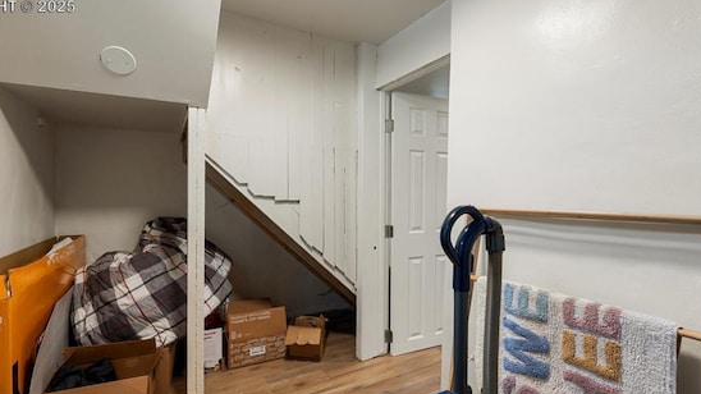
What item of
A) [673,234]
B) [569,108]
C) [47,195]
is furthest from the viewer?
[47,195]

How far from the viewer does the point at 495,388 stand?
0.94m

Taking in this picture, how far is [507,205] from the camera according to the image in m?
1.46

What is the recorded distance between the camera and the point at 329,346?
2.59 meters

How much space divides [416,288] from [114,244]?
2286 mm

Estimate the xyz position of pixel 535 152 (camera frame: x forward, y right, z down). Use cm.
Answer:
(137, 74, -18)

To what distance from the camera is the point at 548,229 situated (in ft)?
4.35

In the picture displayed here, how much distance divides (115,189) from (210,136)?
3.06ft

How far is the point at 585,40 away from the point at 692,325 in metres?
0.96

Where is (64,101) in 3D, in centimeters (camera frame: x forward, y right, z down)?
(155, -147, -49)

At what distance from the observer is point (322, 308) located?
3172 millimetres

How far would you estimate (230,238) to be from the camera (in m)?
2.66

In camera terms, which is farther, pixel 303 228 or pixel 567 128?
pixel 303 228

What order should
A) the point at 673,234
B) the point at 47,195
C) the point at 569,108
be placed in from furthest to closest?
the point at 47,195 > the point at 569,108 > the point at 673,234

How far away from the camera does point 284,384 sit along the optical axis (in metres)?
2.02

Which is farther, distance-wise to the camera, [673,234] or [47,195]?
[47,195]

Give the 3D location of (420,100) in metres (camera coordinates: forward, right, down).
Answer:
(2.58, 0.53, -0.76)

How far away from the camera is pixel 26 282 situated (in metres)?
1.25

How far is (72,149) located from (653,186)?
307 cm

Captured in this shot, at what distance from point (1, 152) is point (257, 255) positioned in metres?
1.78

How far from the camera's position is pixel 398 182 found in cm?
249

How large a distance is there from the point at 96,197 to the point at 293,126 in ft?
4.94

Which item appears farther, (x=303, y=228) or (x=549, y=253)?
(x=303, y=228)
